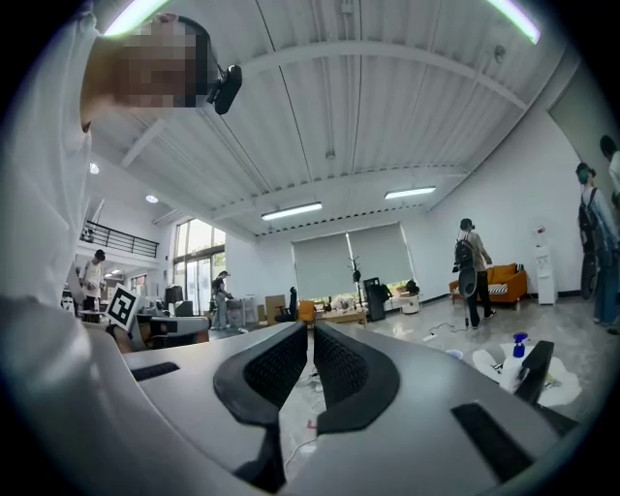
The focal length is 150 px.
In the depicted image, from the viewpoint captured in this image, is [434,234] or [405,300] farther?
[434,234]

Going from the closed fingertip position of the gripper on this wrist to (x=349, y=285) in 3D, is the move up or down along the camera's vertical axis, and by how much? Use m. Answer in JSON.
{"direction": "down", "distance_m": 0.941}

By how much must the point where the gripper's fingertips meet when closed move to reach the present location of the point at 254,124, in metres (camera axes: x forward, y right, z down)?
(1.167, -0.632, -1.465)

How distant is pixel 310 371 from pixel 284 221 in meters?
3.413

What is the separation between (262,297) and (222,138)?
13.465ft

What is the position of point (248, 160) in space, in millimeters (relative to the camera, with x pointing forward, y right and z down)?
(1768, -883, -1268)

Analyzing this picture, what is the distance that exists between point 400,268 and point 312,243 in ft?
9.057

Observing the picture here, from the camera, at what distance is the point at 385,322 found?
2913mm

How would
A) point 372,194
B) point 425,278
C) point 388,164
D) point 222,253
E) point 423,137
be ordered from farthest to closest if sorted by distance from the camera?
1. point 222,253
2. point 425,278
3. point 372,194
4. point 388,164
5. point 423,137

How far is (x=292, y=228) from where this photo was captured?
447.5 centimetres

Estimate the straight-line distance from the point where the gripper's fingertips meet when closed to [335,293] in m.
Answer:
4.182

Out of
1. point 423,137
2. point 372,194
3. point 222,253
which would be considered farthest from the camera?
point 222,253

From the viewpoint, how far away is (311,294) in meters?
4.166

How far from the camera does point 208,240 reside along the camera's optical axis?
200.10 inches

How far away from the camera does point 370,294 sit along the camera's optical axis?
130.61 inches

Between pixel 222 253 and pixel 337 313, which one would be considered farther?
pixel 222 253

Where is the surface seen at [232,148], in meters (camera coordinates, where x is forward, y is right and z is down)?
(1.516, -1.003, -1.305)

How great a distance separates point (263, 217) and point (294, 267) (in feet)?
6.610

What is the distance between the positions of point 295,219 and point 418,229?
3722 millimetres

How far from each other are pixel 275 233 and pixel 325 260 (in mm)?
1814

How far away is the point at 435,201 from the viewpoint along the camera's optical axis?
337.2cm

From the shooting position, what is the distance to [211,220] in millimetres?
2751

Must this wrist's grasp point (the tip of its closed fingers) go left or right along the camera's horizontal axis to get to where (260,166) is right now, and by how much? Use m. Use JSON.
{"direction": "left", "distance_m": 0.751}

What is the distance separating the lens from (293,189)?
2527mm

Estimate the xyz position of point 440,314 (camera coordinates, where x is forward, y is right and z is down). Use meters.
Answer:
(2.295, 2.664, 1.321)

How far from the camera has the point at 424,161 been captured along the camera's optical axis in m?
2.036

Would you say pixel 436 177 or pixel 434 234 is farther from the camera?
pixel 434 234
